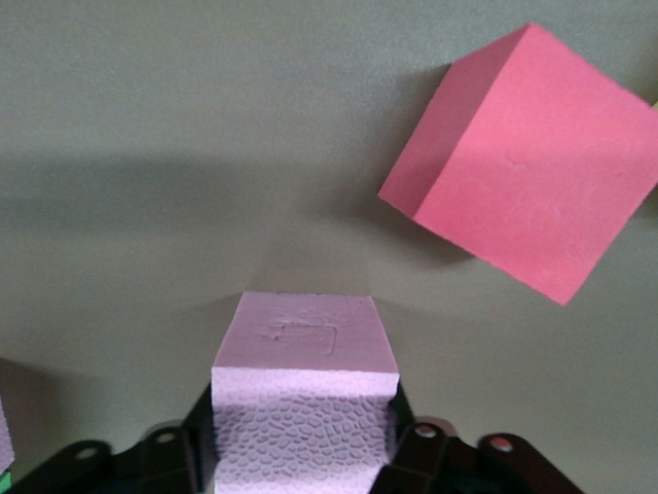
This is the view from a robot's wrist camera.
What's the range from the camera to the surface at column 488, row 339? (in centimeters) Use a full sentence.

The z-distance from the camera to the surface at column 488, row 339 is 19.6 cm.

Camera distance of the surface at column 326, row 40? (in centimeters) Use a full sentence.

The distance from the camera to the surface at column 326, row 40 is 15.5 cm.

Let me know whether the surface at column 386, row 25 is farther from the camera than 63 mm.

Yes

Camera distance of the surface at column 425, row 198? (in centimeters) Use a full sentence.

The estimated depth of the surface at column 425, row 198 from the camera is 11.6 cm.

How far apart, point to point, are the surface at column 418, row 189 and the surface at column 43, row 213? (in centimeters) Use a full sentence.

The distance from the surface at column 418, row 189 to the surface at column 43, row 213 is 15.4 cm.

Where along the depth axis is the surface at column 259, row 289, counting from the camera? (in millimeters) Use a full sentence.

The surface at column 259, row 289 has a depth from the camera of 181 mm.

